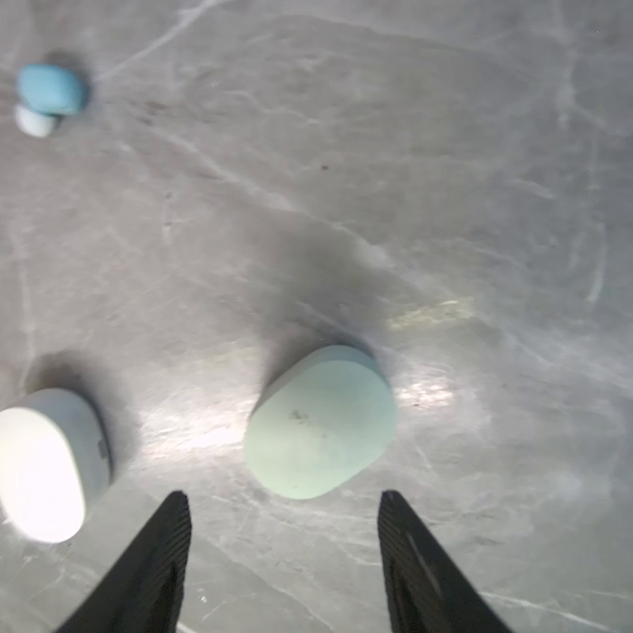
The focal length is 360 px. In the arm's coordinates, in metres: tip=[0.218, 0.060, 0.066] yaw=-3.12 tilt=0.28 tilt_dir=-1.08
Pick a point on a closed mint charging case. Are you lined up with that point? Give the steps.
Closed mint charging case: at (320, 422)
Spot straight below the gripper: (291, 436)
Gap right in the image ≈ 0.010 m
Gap up in the image ≈ 0.006 m
Image right, in the arm's axes = (cos(yaw), sin(yaw)) = (cos(-3.12), sin(-3.12)) = (-1.000, -0.022)
Image up, in the arm's axes = (-sin(yaw), cos(yaw)) = (0.022, -1.000)
Move = gap right * image right + gap up * image up = 0.010 * (-1.000, -0.022) + 0.006 * (0.022, -1.000) = (-0.010, -0.006) m
New position = tip + move = (0.218, 0.060) + (-0.010, -0.006) = (0.208, 0.054) m
Length of the move = sqrt((-0.010)^2 + (-0.006)^2) = 0.012 m
Lined up (within 0.02 m)? 0.012 < 0.02, so yes
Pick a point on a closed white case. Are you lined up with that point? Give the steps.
Closed white case: at (44, 460)
Spot straight below the gripper: (291, 436)
Gap right in the image ≈ -0.101 m
Gap up in the image ≈ -0.019 m
Image right, in the arm's axes = (cos(yaw), sin(yaw)) = (cos(-3.12), sin(-3.12)) = (-1.000, -0.022)
Image up, in the arm's axes = (-sin(yaw), cos(yaw)) = (0.022, -1.000)
Move = gap right * image right + gap up * image up = -0.101 * (-1.000, -0.022) + (-0.019) * (0.022, -1.000) = (0.101, 0.021) m
New position = tip + move = (0.218, 0.060) + (0.101, 0.021) = (0.319, 0.081) m
Length of the move = sqrt(0.101^2 + 0.021^2) = 0.103 m
Lined up (within 0.02 m)? 0.103 >= 0.02, so no
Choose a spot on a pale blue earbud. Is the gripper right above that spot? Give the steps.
Pale blue earbud: at (51, 93)
Spot straight below the gripper: (291, 436)
Gap right in the image ≈ -0.088 m
Gap up in the image ≈ 0.112 m
Image right, in the arm's axes = (cos(yaw), sin(yaw)) = (cos(-3.12), sin(-3.12)) = (-1.000, -0.022)
Image up, in the arm's axes = (-sin(yaw), cos(yaw)) = (0.022, -1.000)
Move = gap right * image right + gap up * image up = -0.088 * (-1.000, -0.022) + 0.112 * (0.022, -1.000) = (0.090, -0.110) m
New position = tip + move = (0.218, 0.060) + (0.090, -0.110) = (0.308, -0.050) m
Length of the move = sqrt(0.090^2 + (-0.110)^2) = 0.142 m
Lined up (within 0.02 m)? 0.142 >= 0.02, so no
